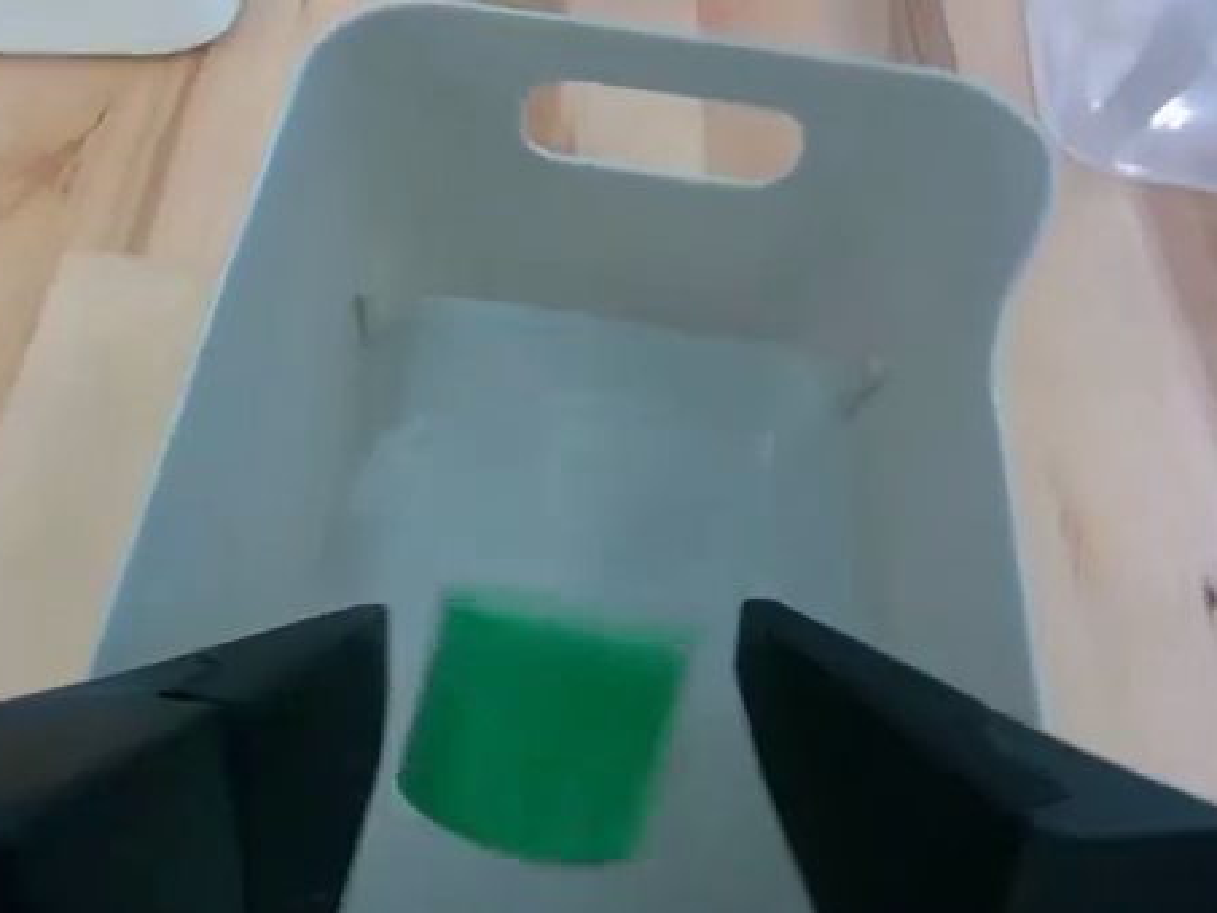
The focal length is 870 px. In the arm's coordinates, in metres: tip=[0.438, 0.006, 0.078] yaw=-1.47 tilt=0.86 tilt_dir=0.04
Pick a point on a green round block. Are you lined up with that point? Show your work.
Green round block: pixel (549, 688)
Where the gripper would land if lowered straight down: (564, 643)
Offset right in the image ≈ -0.004 m
Offset up in the image ≈ -0.008 m
Image right, in the arm's axes = (cos(yaw), sin(yaw)) = (cos(-1.47), sin(-1.47)) = (0.101, -0.995)
Image up, in the arm's axes = (-sin(yaw), cos(yaw)) = (0.995, 0.101)
Move = offset right × image right + offset up × image up = -0.004 × (0.101, -0.995) + (-0.008) × (0.995, 0.101) = (-0.008, 0.003) m
New position = tip + move = (0.438, 0.006) + (-0.008, 0.003) = (0.430, 0.009) m
Distance to move = √((-0.008)² + 0.003²) = 0.009 m
Lined up (within 0.02 m)? 0.009 < 0.02, so yes
